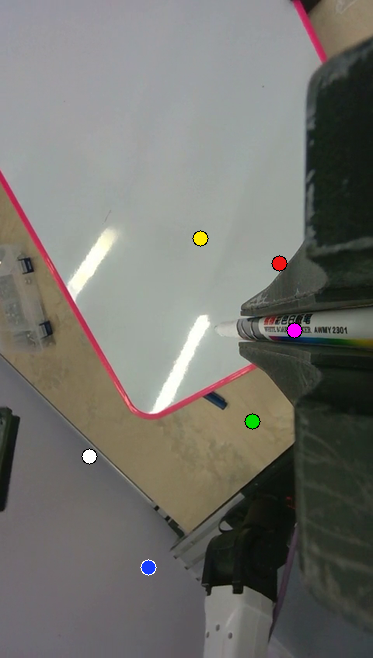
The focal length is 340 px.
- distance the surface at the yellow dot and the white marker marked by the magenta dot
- 211 mm.
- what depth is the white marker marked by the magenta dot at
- 100 mm.
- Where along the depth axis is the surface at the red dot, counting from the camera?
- 298 mm.
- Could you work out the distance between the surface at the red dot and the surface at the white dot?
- 627 mm.
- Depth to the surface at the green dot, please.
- 481 mm.
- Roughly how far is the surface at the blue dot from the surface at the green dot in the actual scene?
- 389 mm.
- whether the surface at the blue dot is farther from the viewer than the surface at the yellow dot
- Yes.
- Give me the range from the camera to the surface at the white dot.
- 730 mm.
